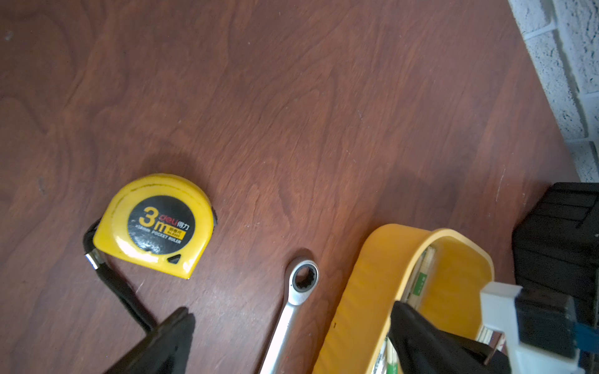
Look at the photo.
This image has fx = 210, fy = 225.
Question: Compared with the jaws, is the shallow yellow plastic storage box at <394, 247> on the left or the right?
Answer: right

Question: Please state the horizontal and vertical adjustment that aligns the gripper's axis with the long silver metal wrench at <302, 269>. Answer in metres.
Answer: right by 0.006m / down by 0.068m

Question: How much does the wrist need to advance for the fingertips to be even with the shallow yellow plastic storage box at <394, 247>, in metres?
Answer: 0.090m

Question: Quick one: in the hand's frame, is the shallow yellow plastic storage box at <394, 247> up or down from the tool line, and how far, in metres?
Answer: down by 0.045m

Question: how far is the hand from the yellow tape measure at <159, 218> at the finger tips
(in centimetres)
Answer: 9.3cm

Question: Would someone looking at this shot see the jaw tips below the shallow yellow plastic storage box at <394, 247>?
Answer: yes

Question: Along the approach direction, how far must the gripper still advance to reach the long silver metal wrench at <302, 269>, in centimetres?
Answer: 8.6cm

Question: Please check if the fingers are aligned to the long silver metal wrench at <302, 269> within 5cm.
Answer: no

